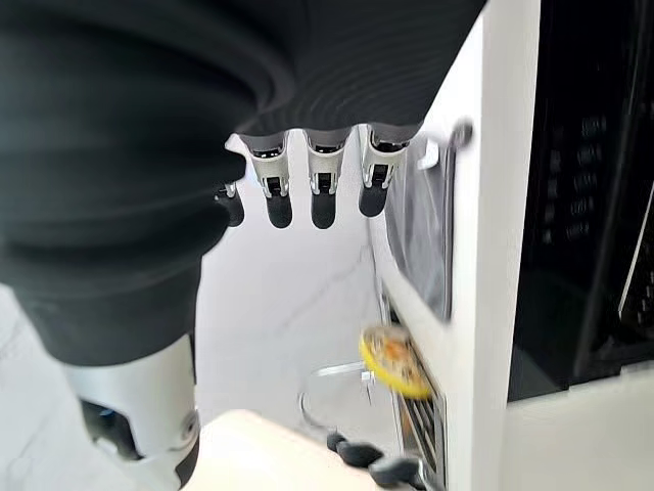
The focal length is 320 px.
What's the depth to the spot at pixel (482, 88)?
10.8 in
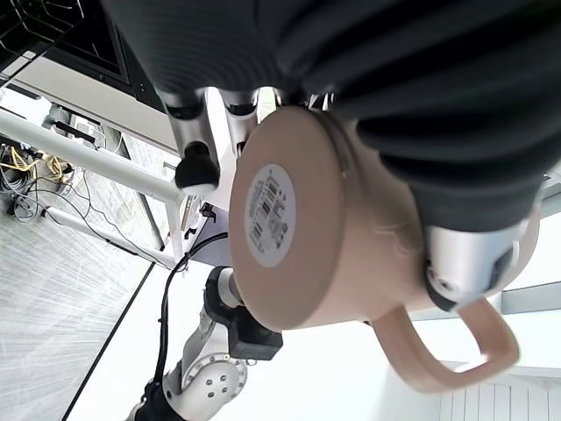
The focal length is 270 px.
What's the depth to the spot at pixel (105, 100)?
21.0 in
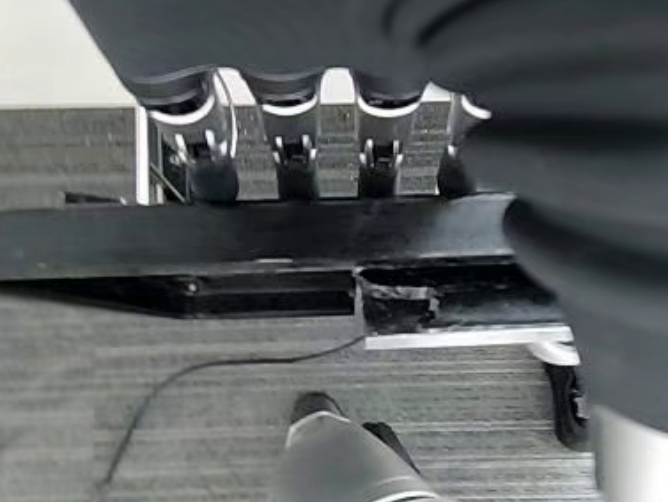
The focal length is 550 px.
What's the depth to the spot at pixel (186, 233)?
5.9 in
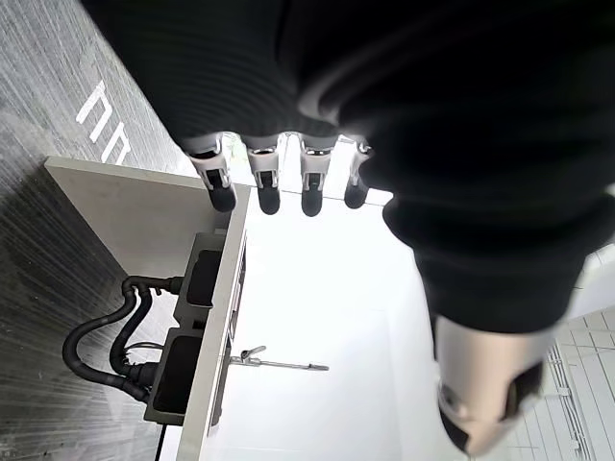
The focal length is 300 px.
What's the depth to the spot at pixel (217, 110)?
3.4 in
